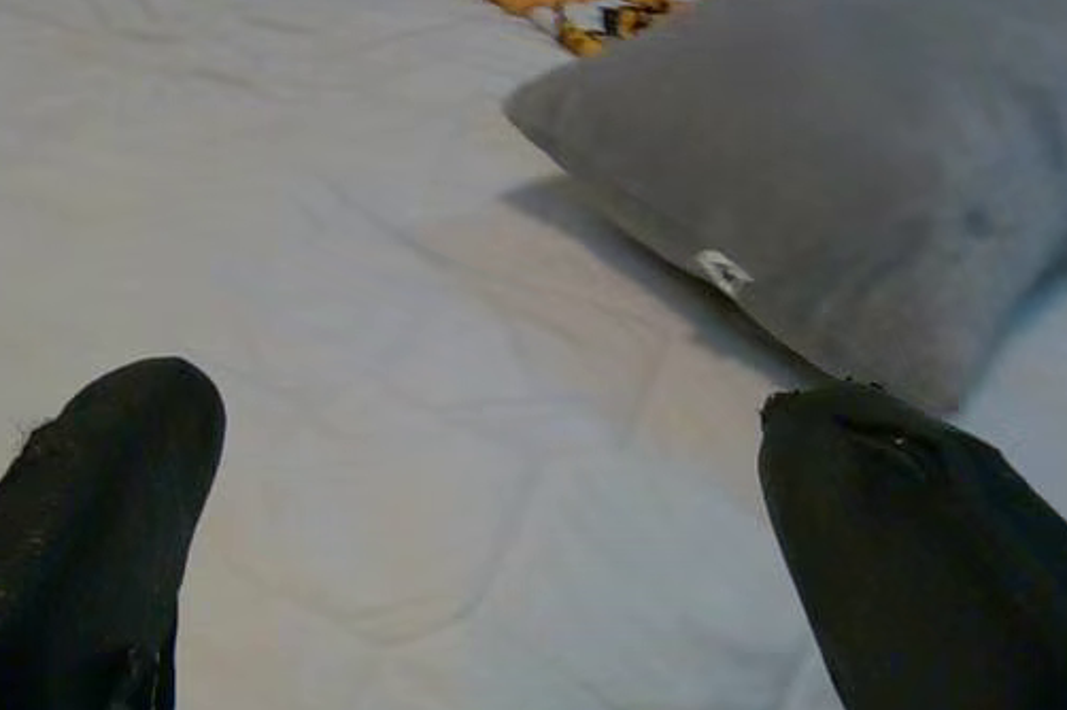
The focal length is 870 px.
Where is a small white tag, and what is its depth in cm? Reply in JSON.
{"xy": [727, 277], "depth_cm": 39.0}
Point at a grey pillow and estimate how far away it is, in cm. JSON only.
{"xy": [851, 139], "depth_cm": 35.7}
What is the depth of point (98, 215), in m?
0.531
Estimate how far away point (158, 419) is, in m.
0.087
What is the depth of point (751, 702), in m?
0.317
